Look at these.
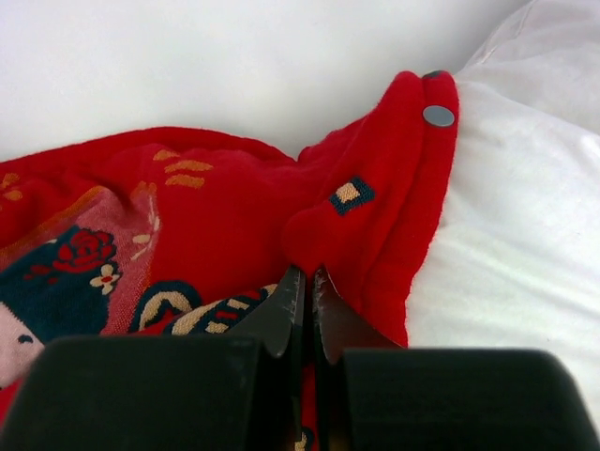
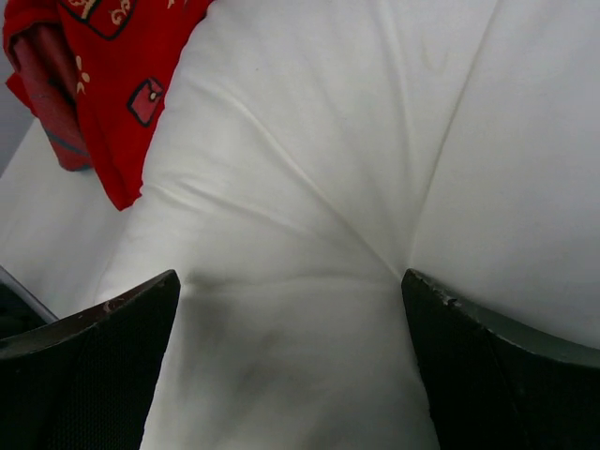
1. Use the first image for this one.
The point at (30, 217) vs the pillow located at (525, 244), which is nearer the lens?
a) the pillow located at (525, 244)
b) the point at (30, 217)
a
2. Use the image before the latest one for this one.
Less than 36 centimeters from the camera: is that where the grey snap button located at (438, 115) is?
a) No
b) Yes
b
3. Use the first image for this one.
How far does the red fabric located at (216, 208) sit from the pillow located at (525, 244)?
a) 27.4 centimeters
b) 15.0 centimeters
b
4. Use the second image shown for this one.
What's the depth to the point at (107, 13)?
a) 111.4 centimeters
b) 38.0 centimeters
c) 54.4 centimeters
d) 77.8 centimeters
b
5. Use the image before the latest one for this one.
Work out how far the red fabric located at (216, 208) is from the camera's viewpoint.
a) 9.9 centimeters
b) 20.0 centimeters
b
